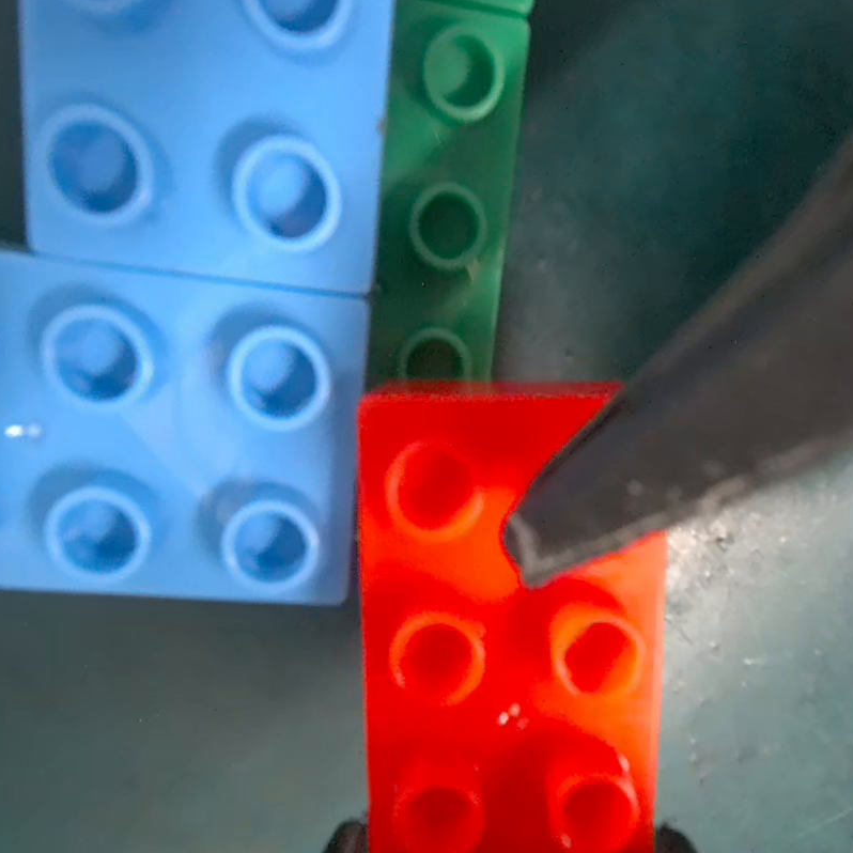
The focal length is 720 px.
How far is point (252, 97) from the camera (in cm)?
7.3
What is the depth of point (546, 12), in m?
0.102
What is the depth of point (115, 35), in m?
0.069
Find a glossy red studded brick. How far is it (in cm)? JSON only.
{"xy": [514, 679], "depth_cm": 8.3}
